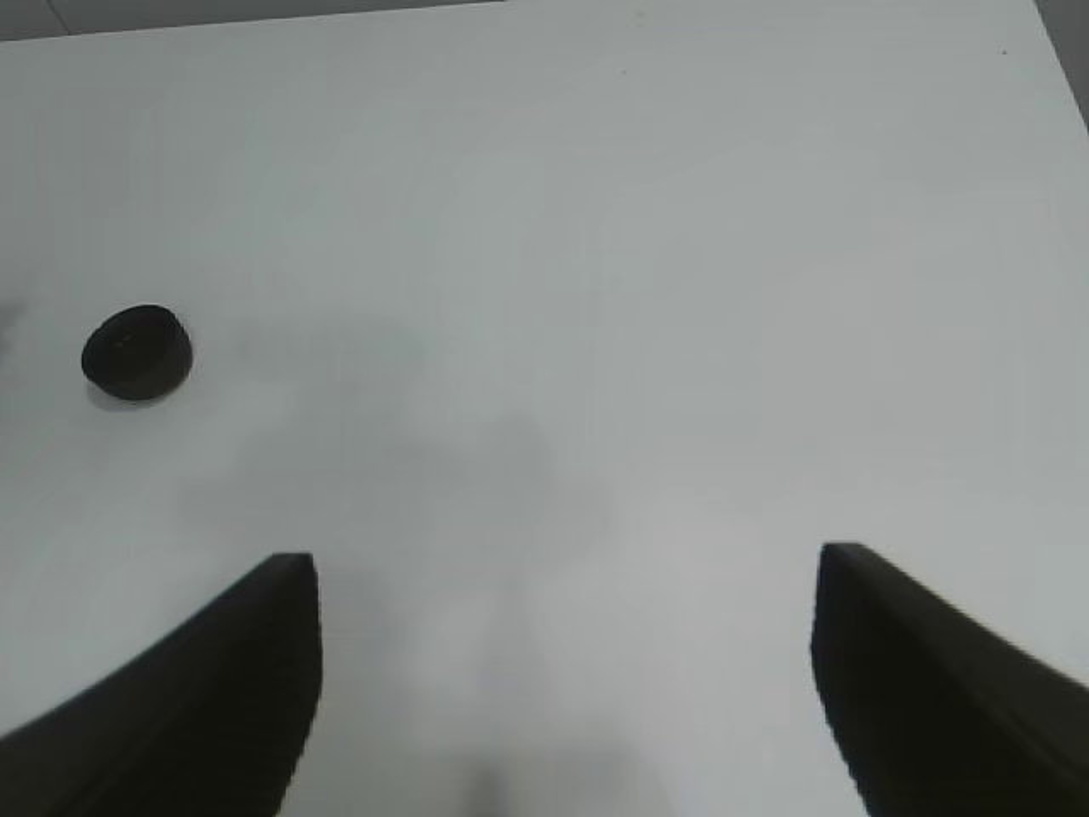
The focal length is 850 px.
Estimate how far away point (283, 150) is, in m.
0.524
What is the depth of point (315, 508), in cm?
38.6
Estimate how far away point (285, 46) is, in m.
0.583
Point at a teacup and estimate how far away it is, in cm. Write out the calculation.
Position in the image: (138, 353)
Edge pixels: (104, 390), (176, 318)
Size in the image = sqrt((176 - 104)**2 + (390 - 318)**2) = 102 px
Physical size ~ 4.8 cm
Depth = focal length * physical size / size in the image = 850 * 4.8 / 102 = 40.0 cm
